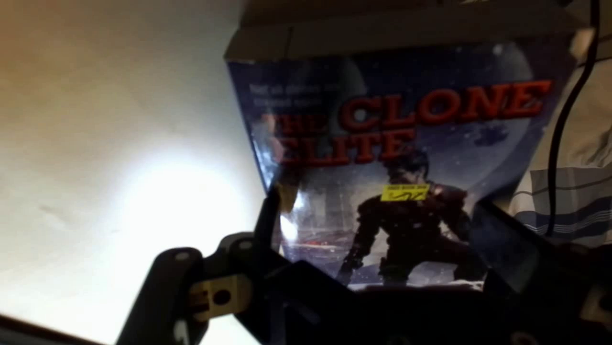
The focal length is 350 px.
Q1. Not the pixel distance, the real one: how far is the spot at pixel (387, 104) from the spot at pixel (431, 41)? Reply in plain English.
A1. The 3D distance between the spot at pixel (387, 104) and the spot at pixel (431, 41) comes to 2.3 centimetres.

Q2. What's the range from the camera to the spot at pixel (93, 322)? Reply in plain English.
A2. The distance between the camera and the spot at pixel (93, 322) comes out to 32.2 centimetres.

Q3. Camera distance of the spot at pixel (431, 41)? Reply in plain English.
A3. The distance from the camera to the spot at pixel (431, 41) is 10.3 centimetres.

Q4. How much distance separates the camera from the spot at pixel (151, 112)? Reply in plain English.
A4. The spot at pixel (151, 112) has a depth from the camera of 15.7 centimetres.

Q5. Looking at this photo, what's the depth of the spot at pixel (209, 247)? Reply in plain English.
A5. From the lens, the spot at pixel (209, 247) is about 23.2 centimetres away.

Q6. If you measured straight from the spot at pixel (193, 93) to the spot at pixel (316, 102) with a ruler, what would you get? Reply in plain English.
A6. The straight-line distance between the spot at pixel (193, 93) and the spot at pixel (316, 102) is 6.2 centimetres.

